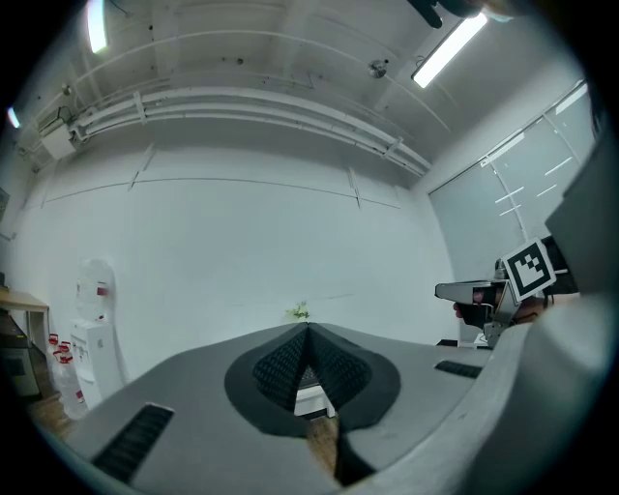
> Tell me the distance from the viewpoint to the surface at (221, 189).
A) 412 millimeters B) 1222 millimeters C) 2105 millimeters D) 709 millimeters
B
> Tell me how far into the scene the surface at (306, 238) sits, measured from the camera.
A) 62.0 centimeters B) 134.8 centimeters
B
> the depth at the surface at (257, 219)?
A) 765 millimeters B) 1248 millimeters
B
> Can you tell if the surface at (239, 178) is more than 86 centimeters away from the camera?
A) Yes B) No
A
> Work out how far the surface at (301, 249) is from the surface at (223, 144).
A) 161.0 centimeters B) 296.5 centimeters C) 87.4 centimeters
A
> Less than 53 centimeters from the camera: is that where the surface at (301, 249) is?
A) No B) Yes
A
